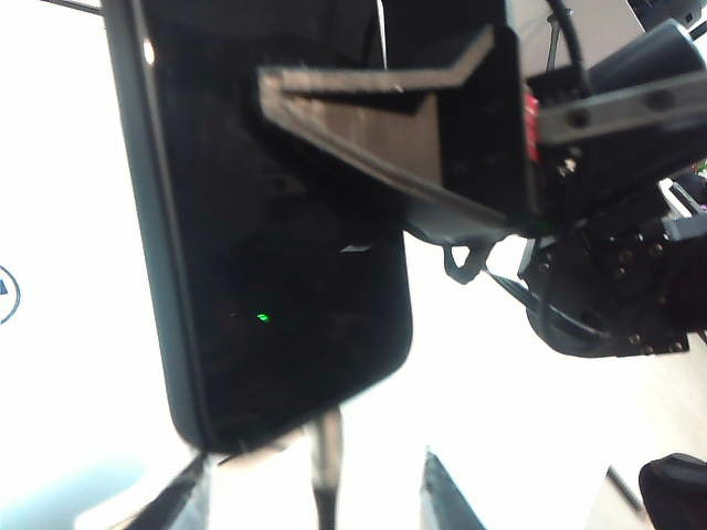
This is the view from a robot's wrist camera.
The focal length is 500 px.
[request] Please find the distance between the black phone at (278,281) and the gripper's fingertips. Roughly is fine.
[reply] 4 cm
